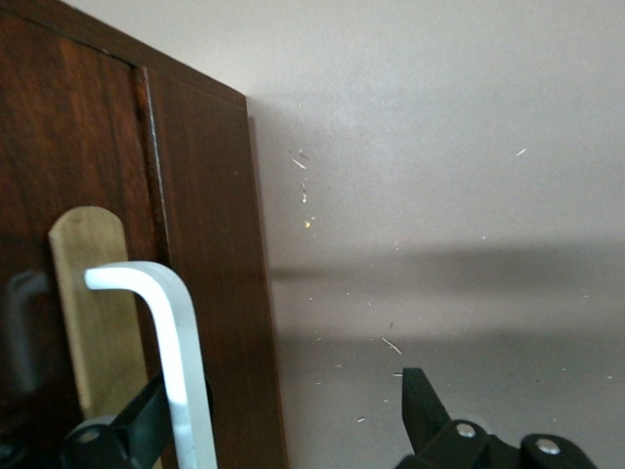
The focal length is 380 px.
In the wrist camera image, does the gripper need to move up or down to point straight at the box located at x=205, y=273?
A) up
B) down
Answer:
A)
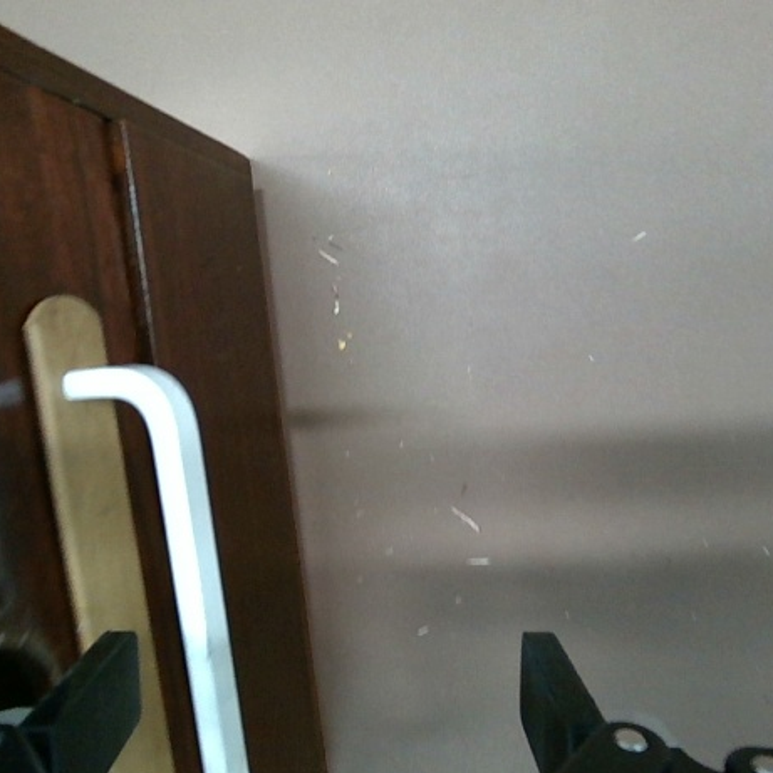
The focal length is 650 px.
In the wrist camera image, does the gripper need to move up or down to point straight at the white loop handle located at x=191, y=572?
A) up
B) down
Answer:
A)
